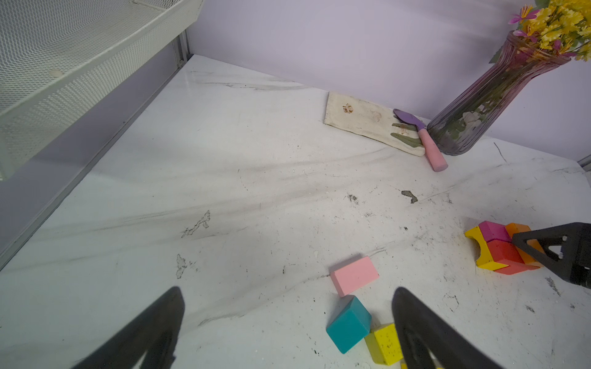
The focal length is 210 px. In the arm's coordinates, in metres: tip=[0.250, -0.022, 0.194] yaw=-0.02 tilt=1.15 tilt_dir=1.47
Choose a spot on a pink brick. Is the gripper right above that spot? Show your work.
Pink brick: pixel (354, 275)
Spot straight below the gripper: (259, 337)
Offset right in the picture ~ 0.119 m
Offset up in the picture ~ 0.062 m
Picture right, in the arm's axes = (cos(yaw), sin(yaw)) = (cos(-0.02), sin(-0.02)) = (1.000, -0.020)
Picture up, in the arm's axes = (-sin(yaw), cos(yaw)) = (0.020, 1.000)
Move = offset right * picture right + offset up * picture up = 0.119 * (1.000, -0.020) + 0.062 * (0.020, 1.000) = (0.120, 0.060) m
New position = tip + move = (0.250, -0.022) + (0.120, 0.060) = (0.370, 0.038) m
Length of the move = sqrt(0.120**2 + 0.060**2) = 0.134 m
Lined up (within 0.02 m)? 0.134 >= 0.02, so no
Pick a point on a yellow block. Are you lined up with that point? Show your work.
Yellow block: pixel (485, 262)
Spot straight below the gripper: (259, 337)
Offset right in the picture ~ 0.347 m
Offset up in the picture ~ 0.091 m
Picture right, in the arm's axes = (cos(yaw), sin(yaw)) = (cos(-0.02), sin(-0.02)) = (1.000, -0.020)
Picture up, in the arm's axes = (-sin(yaw), cos(yaw)) = (0.020, 1.000)
Move = offset right * picture right + offset up * picture up = 0.347 * (1.000, -0.020) + 0.091 * (0.020, 1.000) = (0.349, 0.084) m
New position = tip + move = (0.250, -0.022) + (0.349, 0.084) = (0.599, 0.062) m
Length of the move = sqrt(0.349**2 + 0.084**2) = 0.359 m
Lined up (within 0.02 m)? 0.359 >= 0.02, so no
